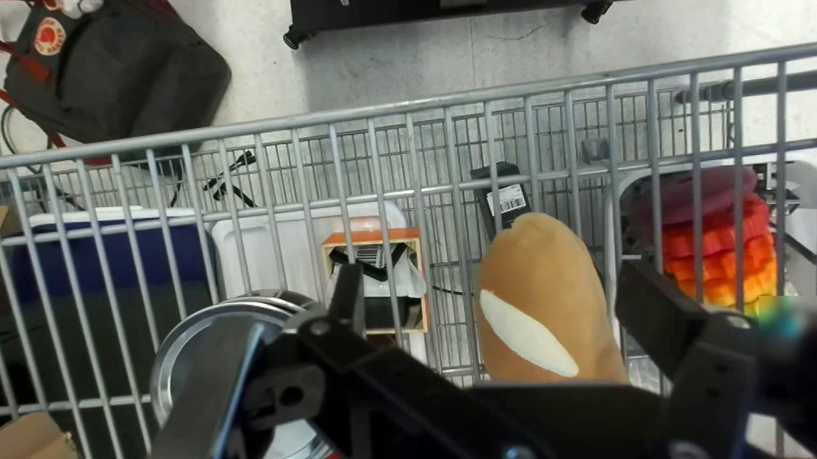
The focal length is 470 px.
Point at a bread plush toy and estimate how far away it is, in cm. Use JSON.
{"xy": [543, 324], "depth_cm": 18.8}
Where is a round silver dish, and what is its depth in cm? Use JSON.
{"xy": [268, 306], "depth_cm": 22.7}
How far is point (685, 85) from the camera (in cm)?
82.9
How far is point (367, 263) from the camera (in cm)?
60.5
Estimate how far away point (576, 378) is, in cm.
18.6
